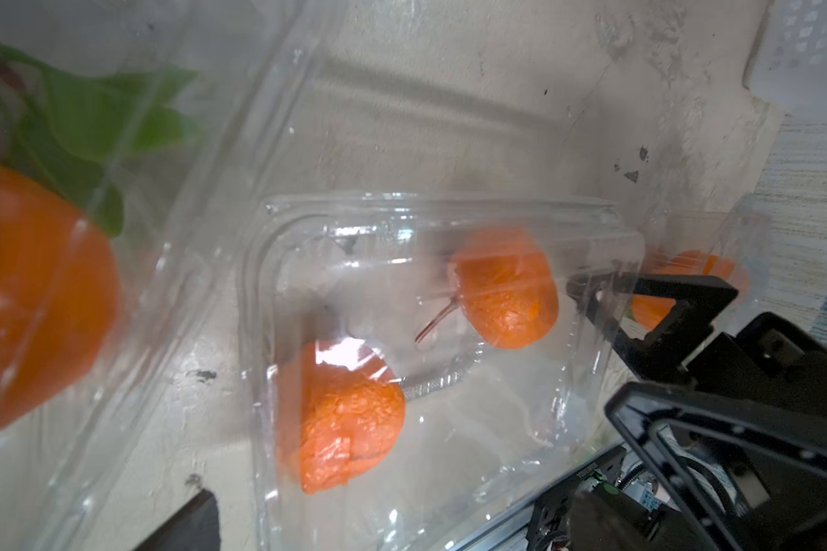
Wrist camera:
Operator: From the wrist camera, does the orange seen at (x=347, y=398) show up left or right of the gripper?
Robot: left
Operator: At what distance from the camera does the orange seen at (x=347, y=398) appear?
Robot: approx. 138 millimeters
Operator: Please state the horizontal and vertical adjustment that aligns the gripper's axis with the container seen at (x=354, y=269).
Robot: left 18 millimeters, up 31 millimeters
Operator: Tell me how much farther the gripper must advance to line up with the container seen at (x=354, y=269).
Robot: approx. 82 millimeters
